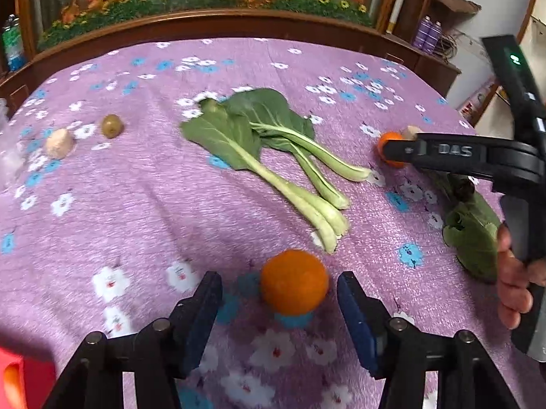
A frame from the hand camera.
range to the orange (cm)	11.4
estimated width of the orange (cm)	3.5
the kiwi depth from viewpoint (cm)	18.4
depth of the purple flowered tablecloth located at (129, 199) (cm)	15.5
